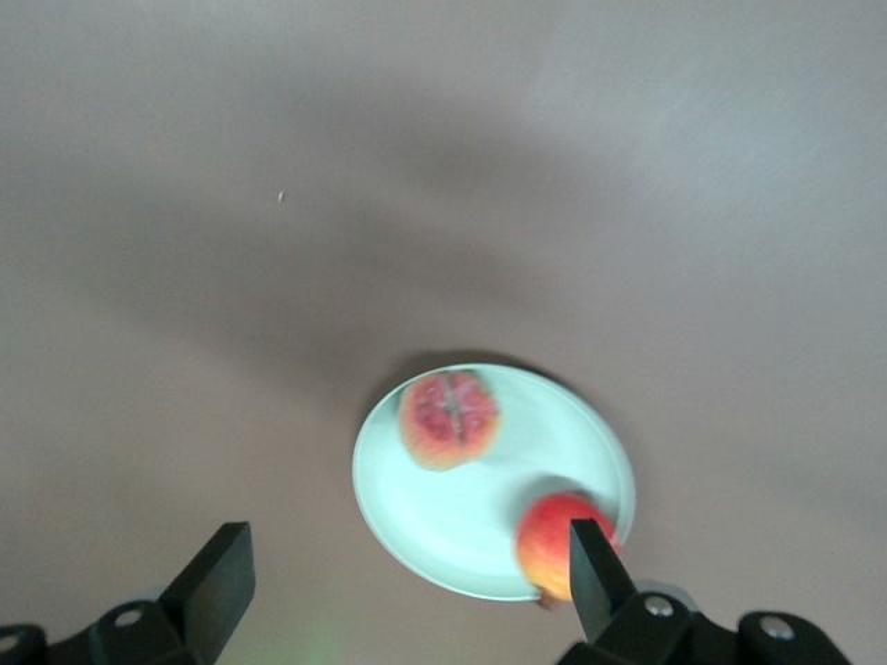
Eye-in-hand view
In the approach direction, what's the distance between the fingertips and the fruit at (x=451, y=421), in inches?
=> Roughly 8.6 inches.
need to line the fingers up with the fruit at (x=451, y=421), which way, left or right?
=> Right.
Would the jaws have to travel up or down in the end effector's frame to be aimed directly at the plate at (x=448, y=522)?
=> Down.
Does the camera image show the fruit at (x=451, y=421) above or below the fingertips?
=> Above.
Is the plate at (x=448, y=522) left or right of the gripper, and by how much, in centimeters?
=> Right by 1.5 centimeters.
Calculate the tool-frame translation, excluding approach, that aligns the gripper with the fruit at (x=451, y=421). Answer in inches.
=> Right by 0.6 inches; down by 1.1 inches.
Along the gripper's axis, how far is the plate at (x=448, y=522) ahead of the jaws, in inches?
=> Roughly 11.8 inches.
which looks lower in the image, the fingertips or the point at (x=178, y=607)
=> The point at (x=178, y=607).
